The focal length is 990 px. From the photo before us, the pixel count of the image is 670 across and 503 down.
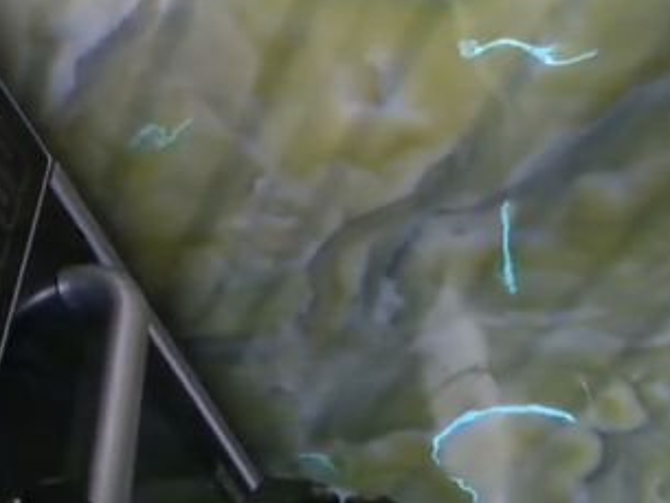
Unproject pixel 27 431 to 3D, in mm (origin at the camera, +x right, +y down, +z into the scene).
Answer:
(-83, 49, 261)

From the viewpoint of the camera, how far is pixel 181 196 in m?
0.39

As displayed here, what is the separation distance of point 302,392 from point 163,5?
21.4 centimetres

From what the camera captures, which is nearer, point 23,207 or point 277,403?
point 23,207

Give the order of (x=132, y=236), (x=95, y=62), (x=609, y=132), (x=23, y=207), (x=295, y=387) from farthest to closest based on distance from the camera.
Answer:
(x=295, y=387)
(x=132, y=236)
(x=609, y=132)
(x=95, y=62)
(x=23, y=207)

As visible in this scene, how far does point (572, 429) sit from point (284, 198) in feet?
0.66

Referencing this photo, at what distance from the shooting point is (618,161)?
0.39m

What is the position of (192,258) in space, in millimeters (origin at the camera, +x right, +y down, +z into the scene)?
(-60, 3, 412)

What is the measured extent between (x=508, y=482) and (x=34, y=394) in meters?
0.32

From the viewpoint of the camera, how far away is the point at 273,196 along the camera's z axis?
391mm

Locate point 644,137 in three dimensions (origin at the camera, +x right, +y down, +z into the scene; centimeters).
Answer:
(11.1, -4.2, 38.0)

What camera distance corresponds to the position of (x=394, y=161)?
0.38m

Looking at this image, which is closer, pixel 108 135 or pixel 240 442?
pixel 108 135

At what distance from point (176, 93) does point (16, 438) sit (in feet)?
0.48

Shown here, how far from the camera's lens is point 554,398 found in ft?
1.59

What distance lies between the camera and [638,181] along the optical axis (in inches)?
15.52

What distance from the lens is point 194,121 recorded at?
1.193ft

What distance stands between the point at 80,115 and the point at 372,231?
0.13 meters

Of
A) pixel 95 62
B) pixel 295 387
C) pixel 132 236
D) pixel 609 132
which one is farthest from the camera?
pixel 295 387

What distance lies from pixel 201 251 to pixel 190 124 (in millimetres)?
66

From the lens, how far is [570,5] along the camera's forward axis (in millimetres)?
340

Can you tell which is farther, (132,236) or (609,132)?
(132,236)

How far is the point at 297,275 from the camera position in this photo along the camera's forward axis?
1.384 feet
